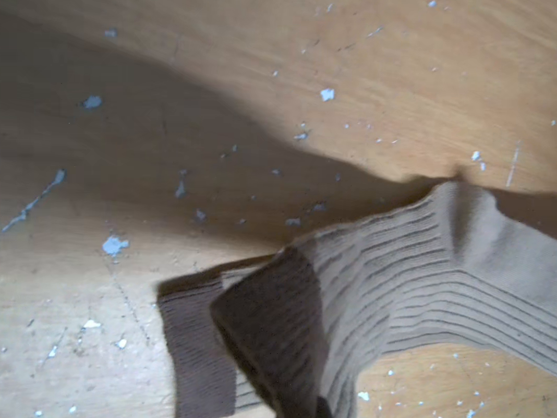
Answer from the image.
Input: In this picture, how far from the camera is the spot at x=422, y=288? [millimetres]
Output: The camera is 203 mm from the spot at x=422, y=288.
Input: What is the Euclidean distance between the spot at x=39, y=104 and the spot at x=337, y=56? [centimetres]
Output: Somewhere around 13.0 cm.
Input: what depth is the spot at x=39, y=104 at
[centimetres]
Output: Somewhere near 13.0 cm.
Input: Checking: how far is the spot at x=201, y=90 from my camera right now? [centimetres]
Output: 15.1 cm, roughly.
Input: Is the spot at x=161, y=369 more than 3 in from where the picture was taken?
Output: yes
